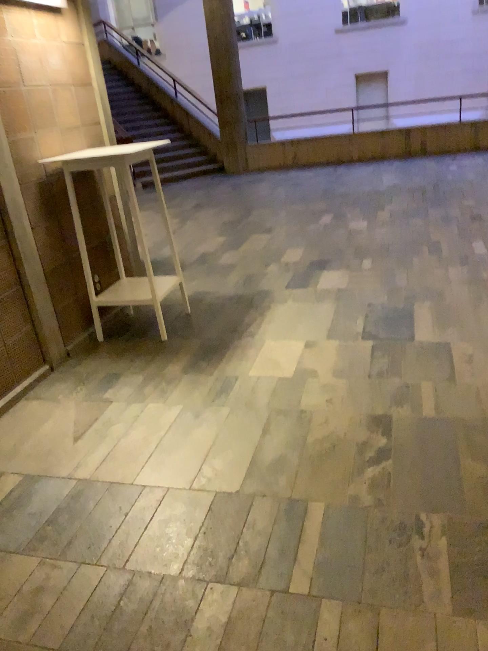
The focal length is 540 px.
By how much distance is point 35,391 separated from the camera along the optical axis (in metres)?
3.05

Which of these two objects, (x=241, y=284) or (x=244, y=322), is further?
(x=241, y=284)

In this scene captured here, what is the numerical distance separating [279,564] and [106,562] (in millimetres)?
591

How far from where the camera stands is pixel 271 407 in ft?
8.56

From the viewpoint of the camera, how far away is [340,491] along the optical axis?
201 cm

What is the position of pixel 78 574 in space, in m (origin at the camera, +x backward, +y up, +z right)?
(-1.80, -0.85, -0.55)

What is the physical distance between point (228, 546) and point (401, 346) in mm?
1646

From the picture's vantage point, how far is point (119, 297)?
12.3 ft

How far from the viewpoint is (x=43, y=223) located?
10.6 ft

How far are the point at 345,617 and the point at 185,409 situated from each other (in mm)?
1367

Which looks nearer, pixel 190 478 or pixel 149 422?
pixel 190 478

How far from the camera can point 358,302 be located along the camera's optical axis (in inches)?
146

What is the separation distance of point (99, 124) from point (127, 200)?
2.69 ft

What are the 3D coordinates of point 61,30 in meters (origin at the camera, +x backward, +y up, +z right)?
(-3.40, 1.81, -1.14)

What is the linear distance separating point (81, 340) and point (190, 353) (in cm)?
80

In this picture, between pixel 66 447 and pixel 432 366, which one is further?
pixel 432 366

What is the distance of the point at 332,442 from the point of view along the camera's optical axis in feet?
7.52

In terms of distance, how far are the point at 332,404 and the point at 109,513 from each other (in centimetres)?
111

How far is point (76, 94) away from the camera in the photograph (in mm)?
3566

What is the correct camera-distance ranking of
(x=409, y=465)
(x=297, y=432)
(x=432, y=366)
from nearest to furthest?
(x=409, y=465) → (x=297, y=432) → (x=432, y=366)

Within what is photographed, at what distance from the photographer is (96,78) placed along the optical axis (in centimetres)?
384

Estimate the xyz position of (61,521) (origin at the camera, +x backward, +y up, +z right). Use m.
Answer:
(-2.04, -0.76, -0.68)

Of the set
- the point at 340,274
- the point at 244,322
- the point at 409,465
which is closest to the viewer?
the point at 409,465
